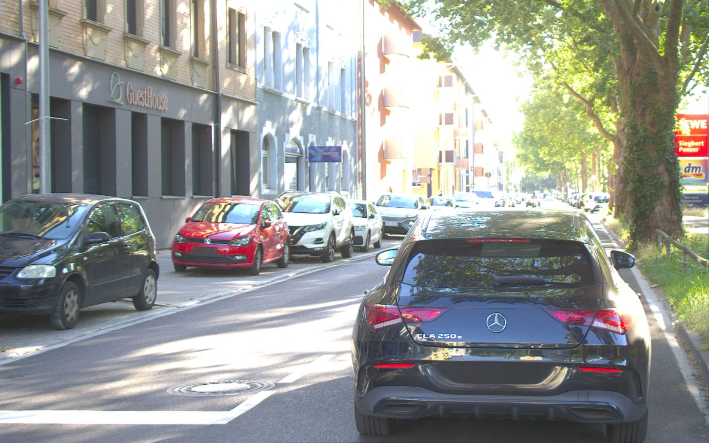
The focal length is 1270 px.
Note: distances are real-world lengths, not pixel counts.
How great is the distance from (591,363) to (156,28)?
83.2 feet

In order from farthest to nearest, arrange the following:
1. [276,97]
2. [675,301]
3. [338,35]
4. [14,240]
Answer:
[338,35], [276,97], [675,301], [14,240]

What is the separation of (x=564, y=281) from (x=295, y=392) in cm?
356

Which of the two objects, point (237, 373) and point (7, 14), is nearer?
point (237, 373)

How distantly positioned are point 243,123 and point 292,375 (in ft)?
89.0

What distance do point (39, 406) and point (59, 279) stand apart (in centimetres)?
506

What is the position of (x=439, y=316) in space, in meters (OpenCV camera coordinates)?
(0.47, 0.54, 6.81)

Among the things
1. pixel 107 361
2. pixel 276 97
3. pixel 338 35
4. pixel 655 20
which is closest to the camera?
pixel 107 361

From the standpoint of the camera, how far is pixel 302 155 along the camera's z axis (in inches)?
1894

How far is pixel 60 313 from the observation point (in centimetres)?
1460

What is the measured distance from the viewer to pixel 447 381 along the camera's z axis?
22.1 feet

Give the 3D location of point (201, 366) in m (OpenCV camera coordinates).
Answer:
(-1.39, 1.36, 11.63)

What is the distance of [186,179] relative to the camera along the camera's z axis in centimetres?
3336

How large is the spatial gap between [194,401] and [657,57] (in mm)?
22366

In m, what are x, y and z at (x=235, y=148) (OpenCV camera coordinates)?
(-3.38, -1.98, 36.56)

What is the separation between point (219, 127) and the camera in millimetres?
35820

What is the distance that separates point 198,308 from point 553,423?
11692 millimetres

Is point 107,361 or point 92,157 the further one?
point 92,157

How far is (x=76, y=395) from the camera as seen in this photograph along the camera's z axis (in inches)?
397

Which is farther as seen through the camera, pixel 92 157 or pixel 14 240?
pixel 92 157

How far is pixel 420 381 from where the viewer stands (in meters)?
6.80

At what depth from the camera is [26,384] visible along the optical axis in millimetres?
10679

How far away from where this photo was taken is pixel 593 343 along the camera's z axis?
6.74 meters
